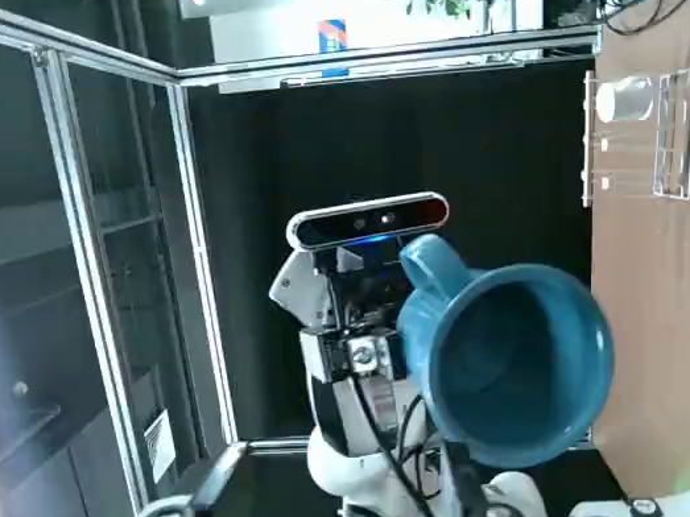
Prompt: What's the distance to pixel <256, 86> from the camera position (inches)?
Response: Approximately 57.2 in.

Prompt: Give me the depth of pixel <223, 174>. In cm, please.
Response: I'd estimate 150.2 cm.

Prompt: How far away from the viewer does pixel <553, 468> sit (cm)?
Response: Estimated at 142.3 cm.

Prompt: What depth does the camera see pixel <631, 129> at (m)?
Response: I'd estimate 1.103 m.

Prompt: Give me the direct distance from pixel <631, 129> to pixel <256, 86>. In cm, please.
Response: About 96.5 cm apart.

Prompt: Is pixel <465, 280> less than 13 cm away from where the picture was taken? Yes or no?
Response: no

